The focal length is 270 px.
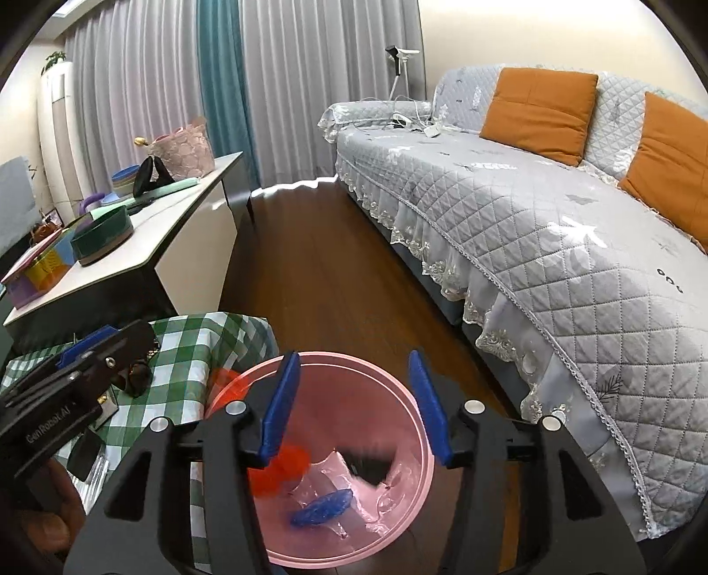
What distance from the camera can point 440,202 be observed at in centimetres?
53.1

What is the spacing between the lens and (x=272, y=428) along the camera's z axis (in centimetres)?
7.1

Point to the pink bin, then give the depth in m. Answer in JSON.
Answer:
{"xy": [416, 442], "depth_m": 0.245}

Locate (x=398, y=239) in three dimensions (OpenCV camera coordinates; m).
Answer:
(0.129, -0.149, 0.775)

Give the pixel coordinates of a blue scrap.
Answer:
(323,507)

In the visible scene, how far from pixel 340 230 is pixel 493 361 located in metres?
0.94

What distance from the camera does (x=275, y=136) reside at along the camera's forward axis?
1.74 m

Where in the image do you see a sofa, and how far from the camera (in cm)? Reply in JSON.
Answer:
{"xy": [531, 230], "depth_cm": 31.5}

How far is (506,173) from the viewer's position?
1.474 ft

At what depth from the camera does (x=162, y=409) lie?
22.2cm

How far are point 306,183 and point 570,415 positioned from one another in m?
2.12

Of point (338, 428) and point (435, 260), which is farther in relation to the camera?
point (435, 260)

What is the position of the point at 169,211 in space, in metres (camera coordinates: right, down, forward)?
(-0.395, -0.169, 0.467)

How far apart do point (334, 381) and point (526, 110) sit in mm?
1095

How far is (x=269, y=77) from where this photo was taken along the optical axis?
57.11 inches

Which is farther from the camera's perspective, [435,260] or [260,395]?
[435,260]

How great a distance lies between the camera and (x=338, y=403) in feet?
1.16

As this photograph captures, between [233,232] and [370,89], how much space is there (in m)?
1.70

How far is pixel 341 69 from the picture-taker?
1.54 metres

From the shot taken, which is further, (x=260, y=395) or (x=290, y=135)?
(x=290, y=135)
